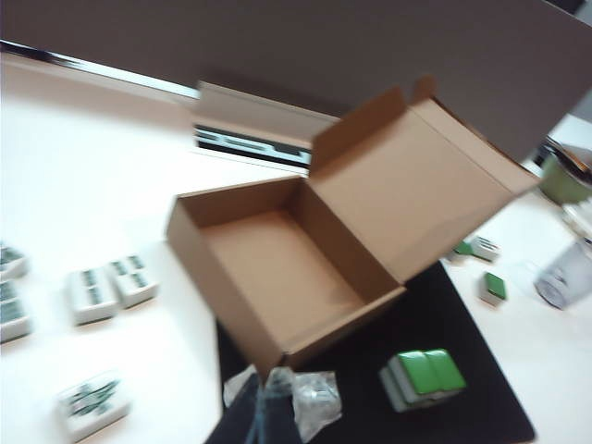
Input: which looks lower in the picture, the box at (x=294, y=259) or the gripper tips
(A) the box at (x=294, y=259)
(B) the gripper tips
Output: (B)
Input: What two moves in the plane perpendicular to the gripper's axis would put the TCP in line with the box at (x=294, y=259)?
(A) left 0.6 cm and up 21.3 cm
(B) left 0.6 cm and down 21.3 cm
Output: (B)
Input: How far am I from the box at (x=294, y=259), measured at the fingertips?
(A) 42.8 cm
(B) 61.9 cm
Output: (A)
